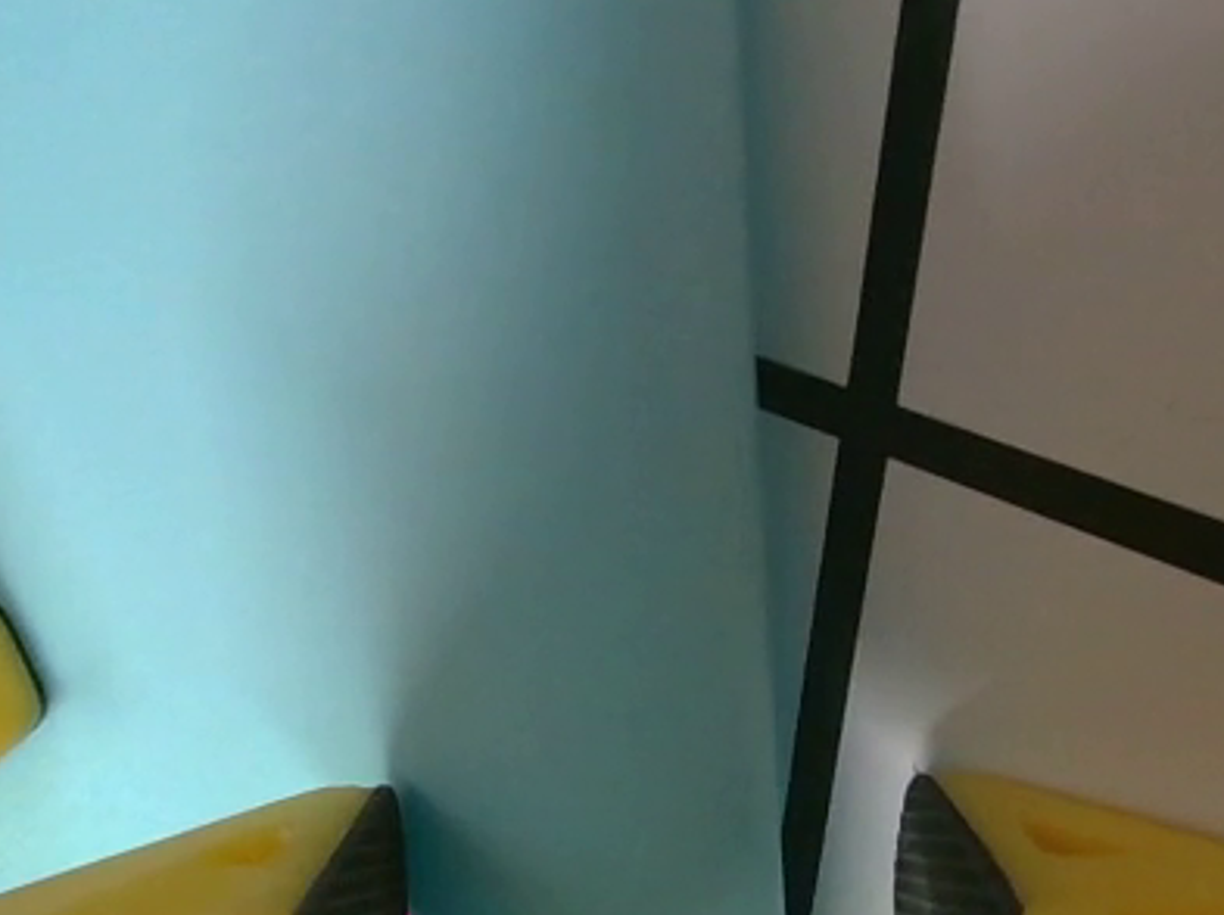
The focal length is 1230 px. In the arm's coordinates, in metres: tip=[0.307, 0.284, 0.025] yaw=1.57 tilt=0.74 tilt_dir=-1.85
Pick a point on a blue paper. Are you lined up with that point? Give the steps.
Blue paper: pixel (225, 17)
Spot straight below the gripper: (658, 841)
Offset right in the picture ≈ -0.027 m
Offset up in the picture ≈ 0.060 m
Picture right, in the arm's axes = (cos(yaw), sin(yaw)) = (cos(1.57), sin(1.57)) = (0.001, 1.000)
Picture up, in the arm's axes = (-sin(yaw), cos(yaw)) = (-1.000, 0.001)
Move = offset right × picture right + offset up × picture up = -0.027 × (0.001, 1.000) + 0.060 × (-1.000, 0.001) = (-0.060, -0.027) m
Goal = tip + move = (0.307, 0.284) + (-0.060, -0.027) = (0.247, 0.257) m
Length of the move = √((-0.060)² + (-0.027)²) = 0.066 m
Lined up (within 0.02 m)? 0.066 ≥ 0.02, so no
